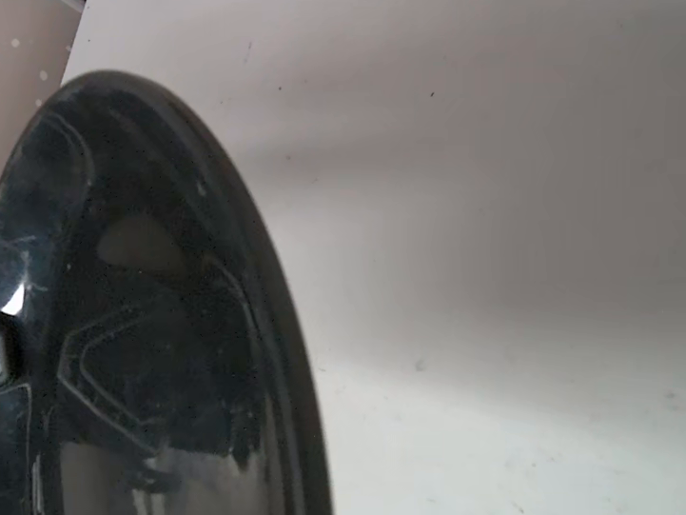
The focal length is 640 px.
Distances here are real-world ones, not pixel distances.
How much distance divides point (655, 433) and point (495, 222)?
0.093m

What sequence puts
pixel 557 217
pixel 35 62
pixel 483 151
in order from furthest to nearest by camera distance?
pixel 35 62, pixel 483 151, pixel 557 217

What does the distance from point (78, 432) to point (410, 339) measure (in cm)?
15.8

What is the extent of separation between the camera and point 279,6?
1.342 feet

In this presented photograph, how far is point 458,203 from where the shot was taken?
0.934 ft

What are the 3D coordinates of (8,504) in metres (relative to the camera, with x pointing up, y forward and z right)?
(-0.063, 0.162, -0.091)

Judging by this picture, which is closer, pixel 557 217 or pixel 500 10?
pixel 557 217

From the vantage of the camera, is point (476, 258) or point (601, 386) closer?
point (601, 386)

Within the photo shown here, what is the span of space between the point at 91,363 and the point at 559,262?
6.82 inches

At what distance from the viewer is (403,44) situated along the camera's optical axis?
33.0 cm

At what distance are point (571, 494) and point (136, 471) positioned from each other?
15.2 cm

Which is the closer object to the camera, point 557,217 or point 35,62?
point 557,217

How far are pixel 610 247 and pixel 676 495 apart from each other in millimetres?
78

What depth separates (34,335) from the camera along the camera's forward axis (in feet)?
0.556

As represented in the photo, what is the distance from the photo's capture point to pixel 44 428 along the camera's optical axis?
0.527 feet

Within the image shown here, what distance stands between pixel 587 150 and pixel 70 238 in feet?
0.630

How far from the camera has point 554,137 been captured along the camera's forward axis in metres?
0.266

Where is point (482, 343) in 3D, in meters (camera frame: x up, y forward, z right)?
(-0.031, 0.259, 0.052)

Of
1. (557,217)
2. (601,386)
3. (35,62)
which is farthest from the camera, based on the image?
(35,62)

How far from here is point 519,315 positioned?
9.98 inches

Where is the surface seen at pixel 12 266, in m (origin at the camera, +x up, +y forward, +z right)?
(-0.002, 0.170, -0.094)

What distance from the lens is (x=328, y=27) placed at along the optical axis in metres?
0.371

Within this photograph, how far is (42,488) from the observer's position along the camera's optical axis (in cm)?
15.7
